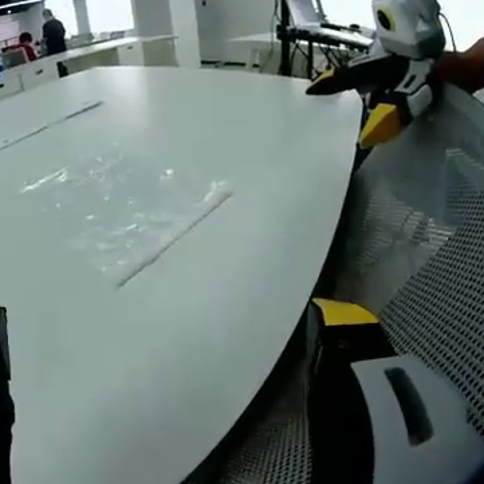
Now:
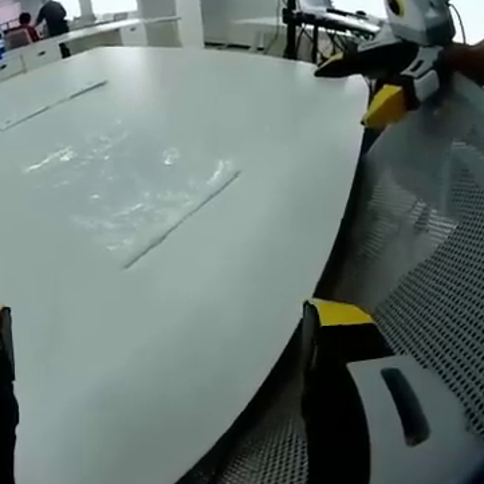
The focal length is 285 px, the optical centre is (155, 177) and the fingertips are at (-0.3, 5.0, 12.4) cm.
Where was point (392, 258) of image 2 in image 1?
[387, 269]
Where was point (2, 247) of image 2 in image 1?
out of view
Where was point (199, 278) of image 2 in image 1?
[191, 297]
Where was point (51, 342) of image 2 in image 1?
[47, 355]
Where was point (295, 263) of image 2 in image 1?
[285, 286]
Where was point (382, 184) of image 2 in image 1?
[377, 197]
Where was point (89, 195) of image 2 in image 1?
[84, 215]
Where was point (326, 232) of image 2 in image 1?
[317, 253]
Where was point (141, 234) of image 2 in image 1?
[134, 254]
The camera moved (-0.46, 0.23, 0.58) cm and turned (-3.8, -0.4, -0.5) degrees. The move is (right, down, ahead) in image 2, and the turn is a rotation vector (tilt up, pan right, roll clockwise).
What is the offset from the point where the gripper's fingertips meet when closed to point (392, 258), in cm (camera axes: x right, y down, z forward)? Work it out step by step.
Same point in image 1: (387, 269)
Lens distortion: too large to triangulate
Estimated depth: about 15.9 cm
Right of the camera: about 18.8 cm
Down from the camera: about 6.4 cm
From the fingertips = (right, down, depth) - fingertips = (18.8, 6.4, 15.9) - (-0.3, 5.0, 12.4) = (19.1, 1.4, 3.5) cm
If I closed now, would that point be between the fingertips? no
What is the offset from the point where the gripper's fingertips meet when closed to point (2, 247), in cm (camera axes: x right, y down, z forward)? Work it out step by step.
Same point in image 1: out of view, so can't triangulate
Estimated depth: about 25.3 cm
Right of the camera: about -15.6 cm
Down from the camera: about 7.1 cm
From the fingertips = (right, down, depth) - fingertips = (-15.6, 7.1, 25.3) - (-0.3, 5.0, 12.4) = (-15.3, 2.1, 12.9) cm
If I closed now, would that point be between the fingertips? no
